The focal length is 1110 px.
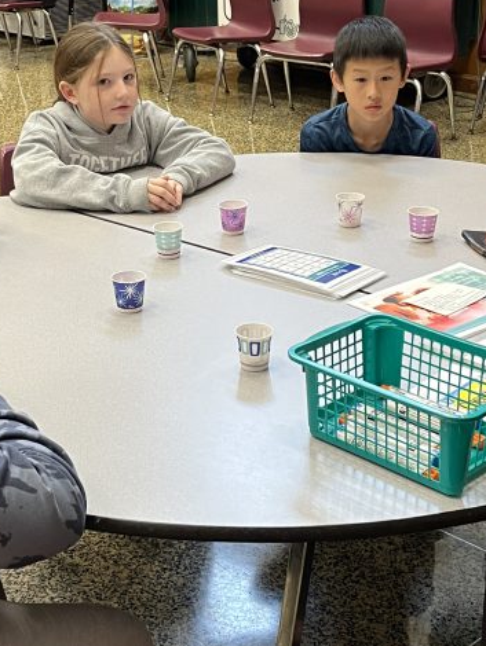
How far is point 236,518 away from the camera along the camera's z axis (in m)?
1.43

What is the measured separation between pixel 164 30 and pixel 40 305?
628 centimetres

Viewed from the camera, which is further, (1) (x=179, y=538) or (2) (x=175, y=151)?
(2) (x=175, y=151)

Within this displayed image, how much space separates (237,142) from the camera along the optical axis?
6.20 m

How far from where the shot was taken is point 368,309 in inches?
80.4

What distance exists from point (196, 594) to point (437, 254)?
3.01 ft

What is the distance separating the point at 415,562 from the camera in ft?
8.49

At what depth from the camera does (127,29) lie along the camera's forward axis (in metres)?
7.58

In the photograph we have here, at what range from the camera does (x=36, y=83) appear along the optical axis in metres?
7.72

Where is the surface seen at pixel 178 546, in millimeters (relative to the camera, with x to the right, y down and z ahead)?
(-154, 533, 2661)

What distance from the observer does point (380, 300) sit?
208 centimetres

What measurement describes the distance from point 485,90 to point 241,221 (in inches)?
173

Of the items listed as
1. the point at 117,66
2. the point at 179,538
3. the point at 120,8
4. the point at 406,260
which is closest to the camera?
the point at 179,538

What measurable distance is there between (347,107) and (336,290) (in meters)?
1.17

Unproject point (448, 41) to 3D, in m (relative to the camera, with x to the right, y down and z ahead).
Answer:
(1.11, -1.53, 5.97)

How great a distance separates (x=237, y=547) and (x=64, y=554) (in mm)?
410

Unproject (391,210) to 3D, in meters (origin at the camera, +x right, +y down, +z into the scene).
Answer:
(0.36, -0.27, 2.65)

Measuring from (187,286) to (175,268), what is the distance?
111 mm

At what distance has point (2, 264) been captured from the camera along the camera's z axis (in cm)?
233

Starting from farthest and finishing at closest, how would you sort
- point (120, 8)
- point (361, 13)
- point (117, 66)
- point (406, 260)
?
point (120, 8) > point (361, 13) > point (117, 66) > point (406, 260)

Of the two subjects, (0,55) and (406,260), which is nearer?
(406,260)

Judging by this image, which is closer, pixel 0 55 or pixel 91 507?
pixel 91 507

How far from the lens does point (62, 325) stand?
6.65ft
